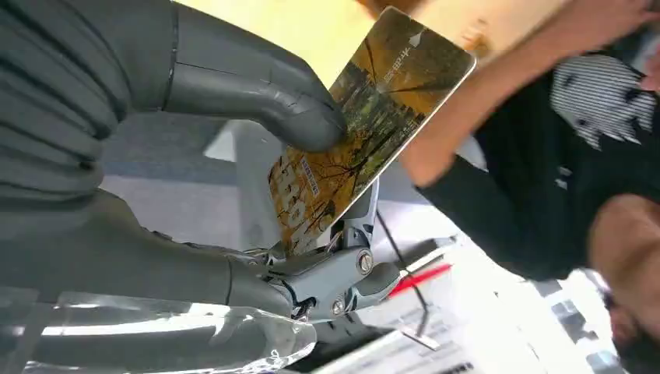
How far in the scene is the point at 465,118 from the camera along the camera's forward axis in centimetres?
52.7

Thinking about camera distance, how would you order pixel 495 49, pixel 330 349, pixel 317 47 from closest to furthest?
pixel 317 47 → pixel 495 49 → pixel 330 349

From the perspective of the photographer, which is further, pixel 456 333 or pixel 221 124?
pixel 456 333

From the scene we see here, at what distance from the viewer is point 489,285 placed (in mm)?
4697

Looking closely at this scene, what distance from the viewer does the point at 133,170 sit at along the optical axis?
1430 mm

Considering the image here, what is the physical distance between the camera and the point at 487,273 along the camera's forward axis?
15.585 ft

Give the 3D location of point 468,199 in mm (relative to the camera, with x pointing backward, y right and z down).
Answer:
(-571, 233, 18)

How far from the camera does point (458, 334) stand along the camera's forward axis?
4.582m

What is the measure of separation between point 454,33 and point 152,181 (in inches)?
58.57

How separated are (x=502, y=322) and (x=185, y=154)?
15.381ft

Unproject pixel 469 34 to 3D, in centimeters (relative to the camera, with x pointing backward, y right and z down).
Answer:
(-45.5, 18.9, -21.0)

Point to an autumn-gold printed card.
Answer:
(365, 125)

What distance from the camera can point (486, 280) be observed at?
471.6 cm

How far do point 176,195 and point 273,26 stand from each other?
1570mm

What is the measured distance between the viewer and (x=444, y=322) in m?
4.659

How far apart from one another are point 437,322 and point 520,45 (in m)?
4.806

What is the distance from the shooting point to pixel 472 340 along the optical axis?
4.530m

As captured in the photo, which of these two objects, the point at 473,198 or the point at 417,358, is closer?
the point at 473,198
